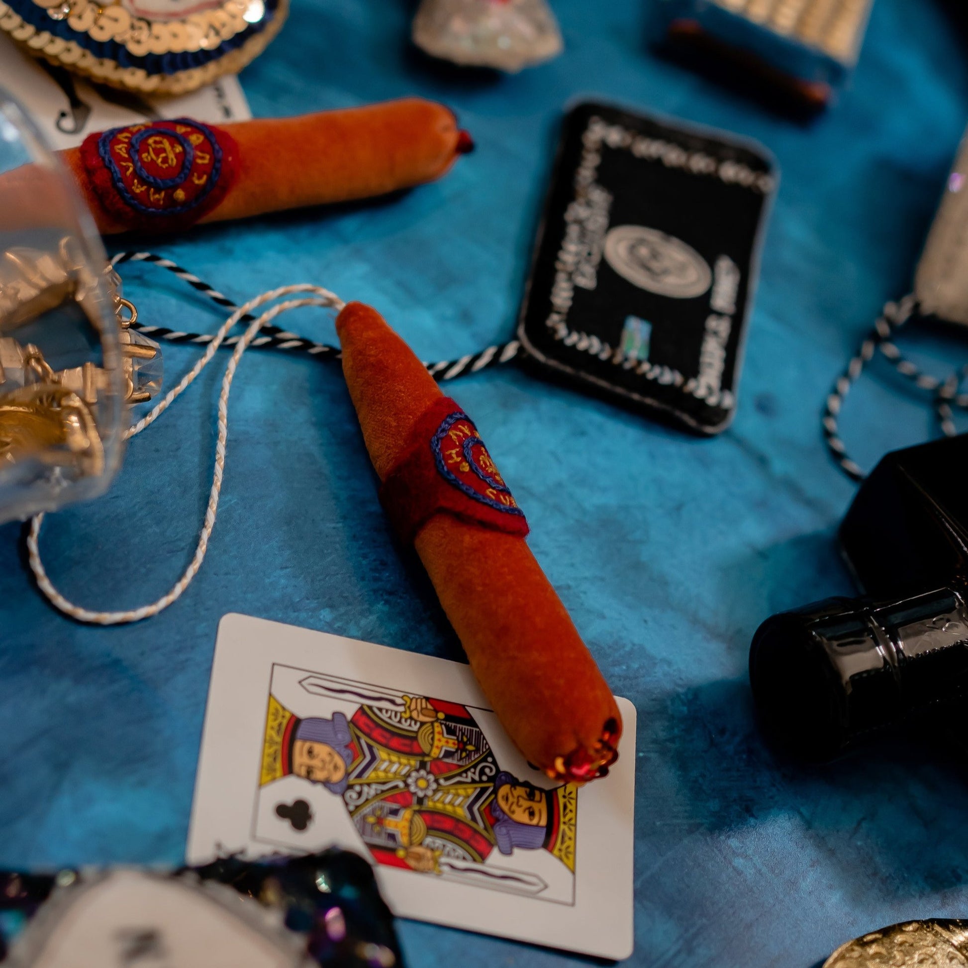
Next: overall length of the playing card at [408, 790]. Use m. Answer in a sentence.

In real life, the playing card at [408, 790] is about 0.095 m long.

Of the orange velvet cigar at [479, 554] and the black rectangular ornament at [648, 264], which has the smaller depth? Answer in a sentence.

Out of the orange velvet cigar at [479, 554] and the black rectangular ornament at [648, 264], closest to the camera is the orange velvet cigar.

Measured side to side, is the black rectangular ornament at [648, 264] larger than 0.03 m? Reply YES or NO.

YES

Depth to the black and white twisted cord at [294, 339], please. Use m. Answer in a sentence.

The black and white twisted cord at [294, 339] lies at roughly 0.322 m from the camera.

Any idea how wide the orange velvet cigar at [479, 554] is? Use m. Answer in a sentence.

The orange velvet cigar at [479, 554] has a width of 0.022 m.

